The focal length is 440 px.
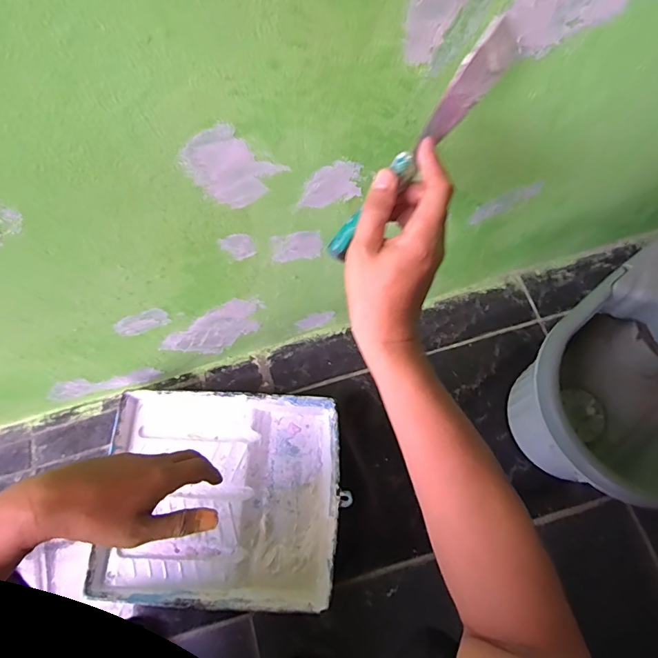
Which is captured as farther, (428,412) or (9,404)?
(9,404)

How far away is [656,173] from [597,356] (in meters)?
0.29

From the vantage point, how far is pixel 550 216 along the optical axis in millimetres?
638

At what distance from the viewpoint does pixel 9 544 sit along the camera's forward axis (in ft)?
1.02

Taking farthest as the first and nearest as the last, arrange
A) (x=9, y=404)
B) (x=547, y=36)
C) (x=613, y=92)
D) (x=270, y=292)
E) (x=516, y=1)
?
(x=9, y=404)
(x=270, y=292)
(x=613, y=92)
(x=547, y=36)
(x=516, y=1)

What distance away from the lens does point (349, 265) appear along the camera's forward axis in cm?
34.3

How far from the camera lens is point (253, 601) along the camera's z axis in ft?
1.99

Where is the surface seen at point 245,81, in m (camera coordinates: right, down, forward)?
(-0.057, -0.168, 0.300)

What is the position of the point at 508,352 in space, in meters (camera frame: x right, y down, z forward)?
(0.310, 0.041, 0.763)

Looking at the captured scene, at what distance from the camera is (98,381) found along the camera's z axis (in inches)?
26.82

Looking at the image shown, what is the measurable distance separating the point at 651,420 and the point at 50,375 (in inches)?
35.63

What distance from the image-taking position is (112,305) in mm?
507

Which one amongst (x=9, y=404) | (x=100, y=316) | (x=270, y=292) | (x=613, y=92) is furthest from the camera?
(x=9, y=404)

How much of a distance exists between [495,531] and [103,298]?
0.44 metres

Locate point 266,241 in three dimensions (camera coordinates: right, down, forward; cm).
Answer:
(-6.7, -9.5, 47.6)

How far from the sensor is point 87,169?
323mm

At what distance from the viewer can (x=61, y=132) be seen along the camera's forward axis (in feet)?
0.94

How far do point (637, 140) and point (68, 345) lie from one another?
2.424 feet

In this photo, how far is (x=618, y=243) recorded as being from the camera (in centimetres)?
79.4

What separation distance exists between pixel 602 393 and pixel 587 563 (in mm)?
259

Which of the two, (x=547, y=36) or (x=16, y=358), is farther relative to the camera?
(x=16, y=358)

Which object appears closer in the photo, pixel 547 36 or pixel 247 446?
pixel 547 36

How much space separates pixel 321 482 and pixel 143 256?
442 mm
